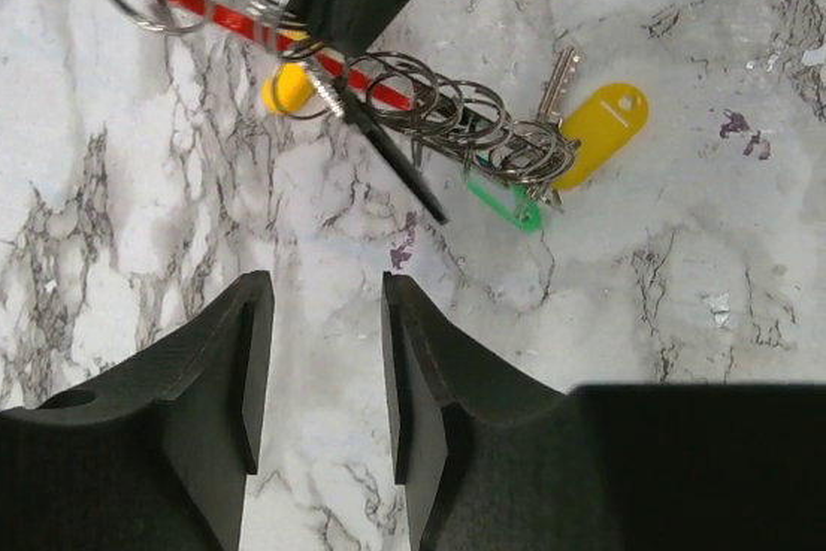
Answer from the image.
> If the yellow tag near (608, 120) were knocked straight sideways toward the farther of the photo's left and right edges, which edge would it head for, right or left?
left
> If the gripper swept sideways toward the yellow tag near (608, 120), which of its sides, right or left, would the gripper reach first, as seen from the camera?
left
